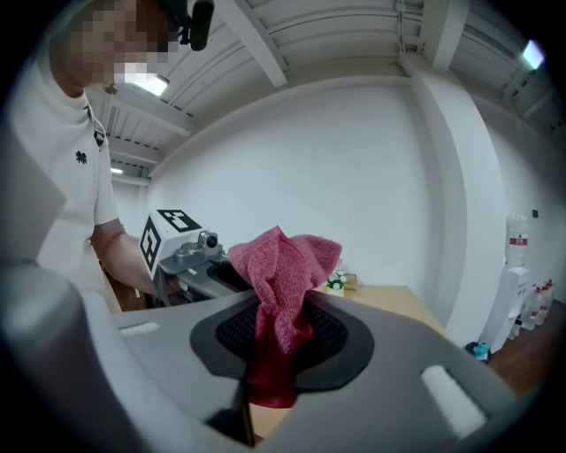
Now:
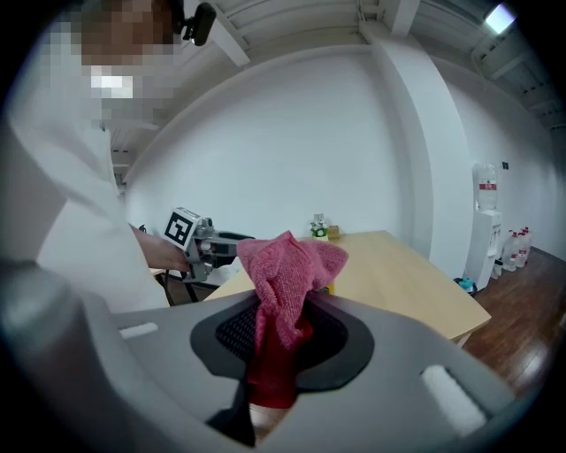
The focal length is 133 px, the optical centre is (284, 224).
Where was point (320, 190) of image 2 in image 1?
[342, 232]
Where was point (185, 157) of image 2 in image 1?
[208, 169]
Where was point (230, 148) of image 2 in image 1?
[253, 169]
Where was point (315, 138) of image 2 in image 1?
[344, 173]
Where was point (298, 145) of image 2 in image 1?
[325, 179]
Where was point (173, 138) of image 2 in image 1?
[200, 148]
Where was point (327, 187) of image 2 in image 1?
[351, 229]
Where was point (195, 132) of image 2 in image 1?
[221, 146]
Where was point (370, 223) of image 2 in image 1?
[391, 276]
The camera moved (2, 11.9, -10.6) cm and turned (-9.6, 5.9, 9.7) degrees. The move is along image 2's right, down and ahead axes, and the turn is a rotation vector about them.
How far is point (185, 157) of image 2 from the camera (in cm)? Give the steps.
Same point in image 1: (208, 169)
Lens distortion: too large to triangulate
Estimated depth ≈ 144.5 cm
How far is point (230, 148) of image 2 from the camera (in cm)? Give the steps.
Same point in image 1: (253, 169)
Lens distortion: too large to triangulate
Estimated depth ≈ 123.8 cm
